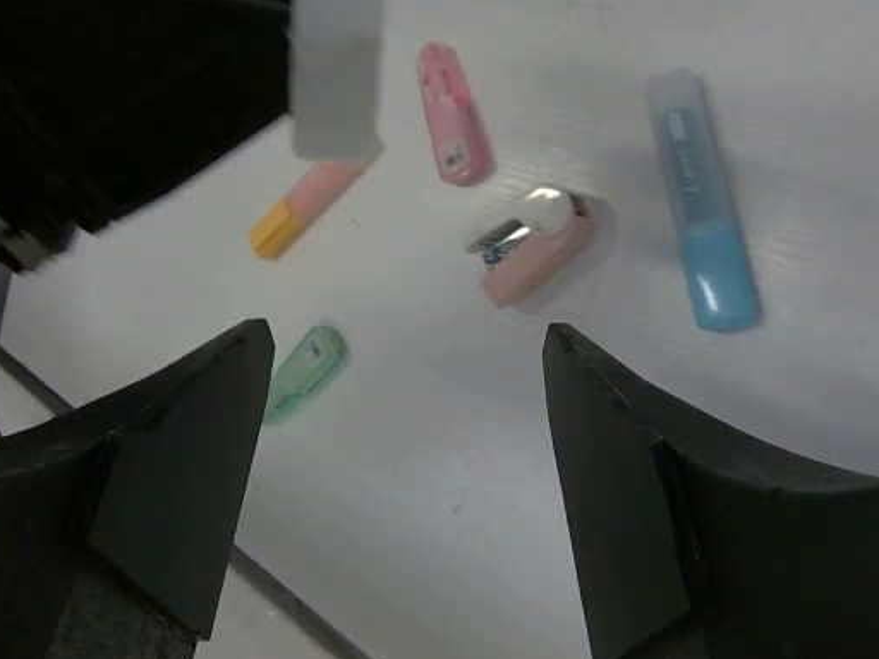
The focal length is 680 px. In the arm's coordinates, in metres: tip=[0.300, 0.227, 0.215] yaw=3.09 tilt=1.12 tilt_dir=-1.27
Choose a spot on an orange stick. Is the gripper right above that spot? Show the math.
Orange stick: at (309, 205)
Where the gripper would land: (670, 344)
Gap right in the picture ~ -0.217 m
Gap up in the picture ~ 0.088 m
Picture right, in the arm's axes = (cos(yaw), sin(yaw)) = (cos(3.09), sin(3.09)) = (-0.999, 0.052)
Picture up, in the arm's axes = (-sin(yaw), cos(yaw)) = (-0.052, -0.999)
Move = gap right * picture right + gap up * picture up = -0.217 * (-0.999, 0.052) + 0.088 * (-0.052, -0.999) = (0.212, -0.099) m
Target = tip + move = (0.300, 0.227) + (0.212, -0.099) = (0.512, 0.128) m
Distance to move = sqrt(0.212**2 + (-0.099)**2) = 0.234 m
Lined up (within 0.02 m)? 0.234 >= 0.02, so no
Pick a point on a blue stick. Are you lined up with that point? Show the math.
Blue stick: at (694, 198)
Where the gripper would land: (670, 344)
Gap right in the picture ~ 0.018 m
Gap up in the picture ~ 0.063 m
Picture right, in the arm's axes = (cos(yaw), sin(yaw)) = (cos(3.09), sin(3.09)) = (-0.999, 0.052)
Picture up, in the arm's axes = (-sin(yaw), cos(yaw)) = (-0.052, -0.999)
Move = gap right * picture right + gap up * picture up = 0.018 * (-0.999, 0.052) + 0.063 * (-0.052, -0.999) = (-0.021, -0.062) m
Target = tip + move = (0.300, 0.227) + (-0.021, -0.062) = (0.279, 0.165) m
Distance to move = sqrt((-0.021)**2 + (-0.062)**2) = 0.065 m
Lined up (within 0.02 m)? 0.065 >= 0.02, so no
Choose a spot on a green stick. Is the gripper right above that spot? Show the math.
Green stick: at (308, 369)
Where the gripper would land: (670, 344)
Gap right in the picture ~ -0.217 m
Gap up in the picture ~ -0.015 m
Picture right, in the arm's axes = (cos(yaw), sin(yaw)) = (cos(3.09), sin(3.09)) = (-0.999, 0.052)
Picture up, in the arm's axes = (-sin(yaw), cos(yaw)) = (-0.052, -0.999)
Move = gap right * picture right + gap up * picture up = -0.217 * (-0.999, 0.052) + (-0.015) * (-0.052, -0.999) = (0.218, 0.004) m
Target = tip + move = (0.300, 0.227) + (0.218, 0.004) = (0.518, 0.231) m
Distance to move = sqrt(0.218**2 + 0.004**2) = 0.218 m
Lined up (within 0.02 m)? 0.218 >= 0.02, so no
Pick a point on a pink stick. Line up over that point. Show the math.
Pink stick: at (454, 134)
Where the gripper would land: (670, 344)
Gap right in the picture ~ -0.106 m
Gap up in the picture ~ 0.114 m
Picture right, in the arm's axes = (cos(yaw), sin(yaw)) = (cos(3.09), sin(3.09)) = (-0.999, 0.052)
Picture up, in the arm's axes = (-sin(yaw), cos(yaw)) = (-0.052, -0.999)
Move = gap right * picture right + gap up * picture up = -0.106 * (-0.999, 0.052) + 0.114 * (-0.052, -0.999) = (0.100, -0.119) m
Target = tip + move = (0.300, 0.227) + (0.100, -0.119) = (0.400, 0.108) m
Distance to move = sqrt(0.100**2 + (-0.119)**2) = 0.155 m
Lined up to begin with (within 0.02 m)? 0.155 >= 0.02, so no
